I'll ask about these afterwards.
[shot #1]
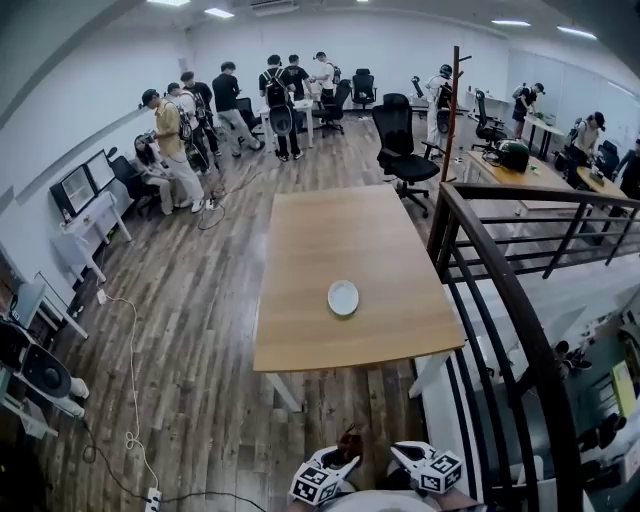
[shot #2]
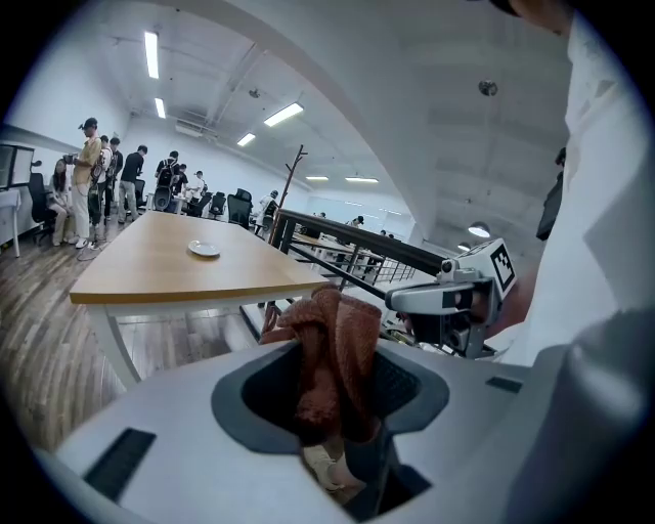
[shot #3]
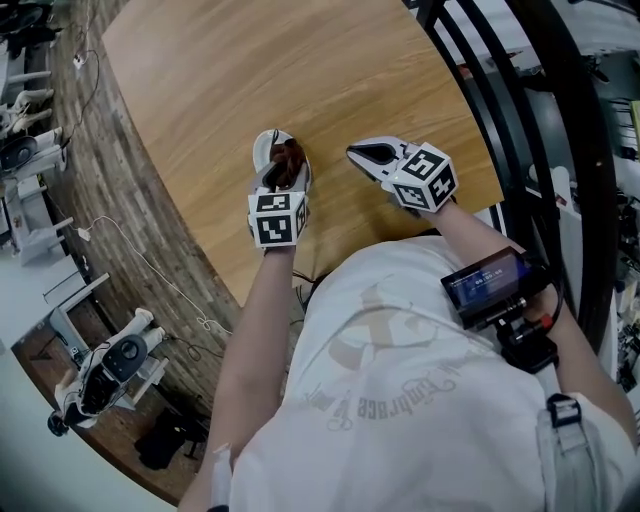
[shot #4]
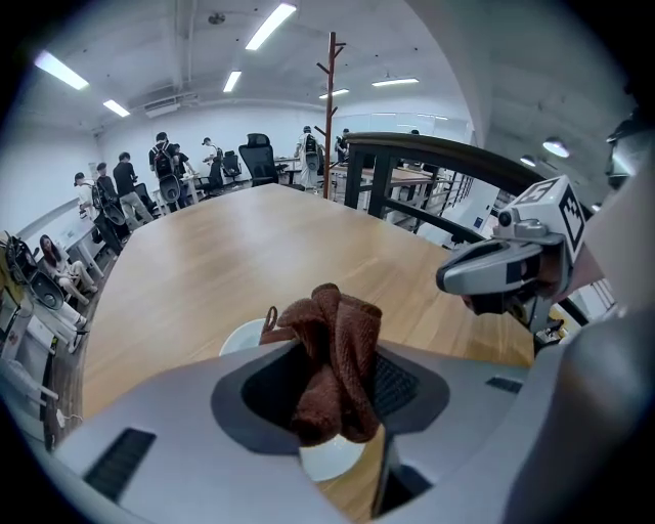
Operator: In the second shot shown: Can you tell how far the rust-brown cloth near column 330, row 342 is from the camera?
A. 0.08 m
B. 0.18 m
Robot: A
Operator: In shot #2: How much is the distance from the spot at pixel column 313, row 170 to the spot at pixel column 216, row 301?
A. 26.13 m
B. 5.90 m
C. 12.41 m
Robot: B
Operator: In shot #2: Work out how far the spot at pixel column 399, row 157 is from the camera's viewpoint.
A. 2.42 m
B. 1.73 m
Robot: B
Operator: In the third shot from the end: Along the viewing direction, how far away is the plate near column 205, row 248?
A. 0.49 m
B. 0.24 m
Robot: A
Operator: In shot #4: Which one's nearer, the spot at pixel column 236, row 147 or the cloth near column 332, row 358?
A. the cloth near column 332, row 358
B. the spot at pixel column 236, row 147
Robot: A
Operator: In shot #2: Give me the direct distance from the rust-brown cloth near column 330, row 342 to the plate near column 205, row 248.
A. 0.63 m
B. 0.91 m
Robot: A
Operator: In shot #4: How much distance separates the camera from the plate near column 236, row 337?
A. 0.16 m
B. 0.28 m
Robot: A
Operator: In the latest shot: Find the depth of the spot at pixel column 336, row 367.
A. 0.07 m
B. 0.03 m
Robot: A
